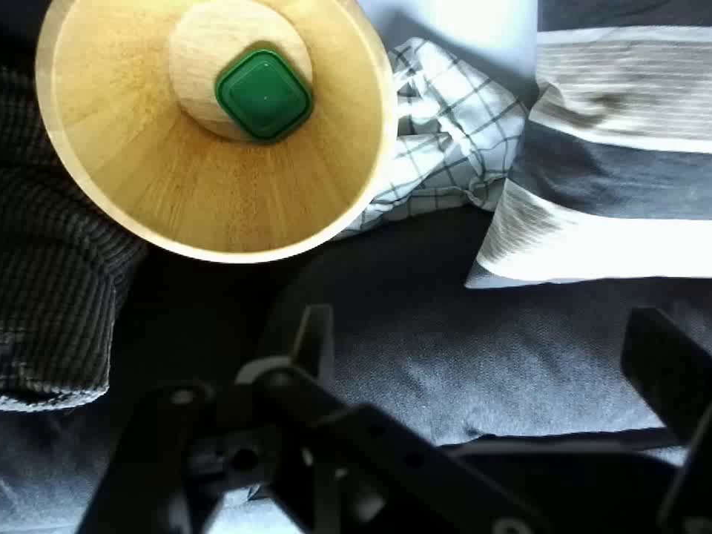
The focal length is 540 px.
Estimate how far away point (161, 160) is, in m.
0.582
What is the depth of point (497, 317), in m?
0.621
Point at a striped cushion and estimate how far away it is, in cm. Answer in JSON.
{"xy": [682, 245], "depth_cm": 52.3}
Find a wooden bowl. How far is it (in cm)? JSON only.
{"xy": [244, 193], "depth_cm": 61.6}
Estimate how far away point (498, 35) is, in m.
0.593
